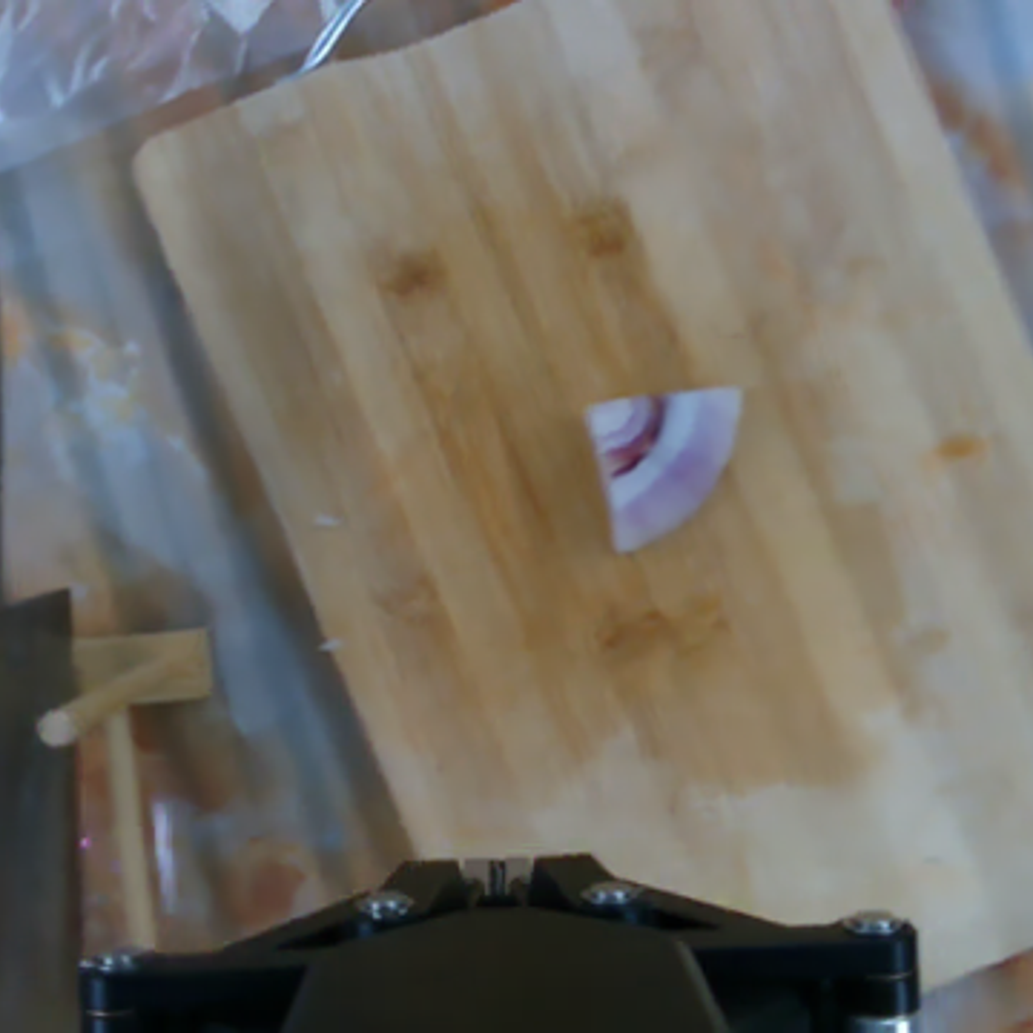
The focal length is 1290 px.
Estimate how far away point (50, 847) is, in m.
0.386
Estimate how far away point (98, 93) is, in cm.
40.8
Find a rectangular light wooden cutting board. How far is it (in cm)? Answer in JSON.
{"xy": [822, 707], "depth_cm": 40.6}
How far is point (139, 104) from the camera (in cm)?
41.0
